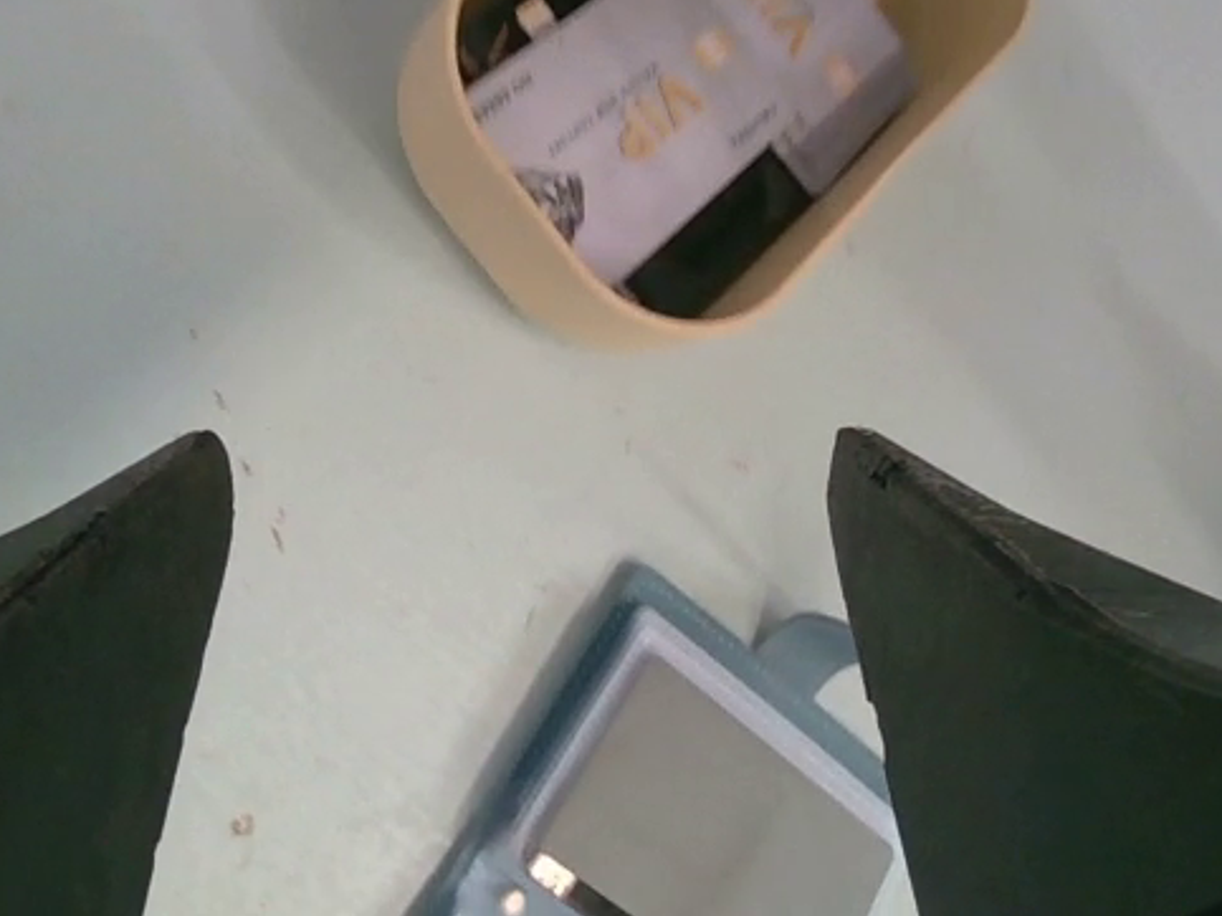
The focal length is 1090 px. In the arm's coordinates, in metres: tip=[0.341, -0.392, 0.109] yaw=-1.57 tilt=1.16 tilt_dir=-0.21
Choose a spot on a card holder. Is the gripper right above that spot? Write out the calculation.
Card holder: pixel (651, 788)
Spot straight below the gripper: (337, 500)
Error right in the image ≈ 0.071 m
Error up in the image ≈ -0.062 m
Image right, in the arm's axes = (cos(yaw), sin(yaw)) = (cos(-1.57), sin(-1.57)) = (0.001, -1.000)
Image up, in the arm's axes = (-sin(yaw), cos(yaw)) = (1.000, 0.001)
Move = error right * image right + error up * image up = 0.071 * (0.001, -1.000) + (-0.062) * (1.000, 0.001) = (-0.062, -0.071) m
New position = tip + move = (0.341, -0.392) + (-0.062, -0.071) = (0.279, -0.463) m
Length of the move = sqrt((-0.062)^2 + (-0.071)^2) = 0.094 m
Lined up (within 0.02 m)? 0.094 >= 0.02, so no
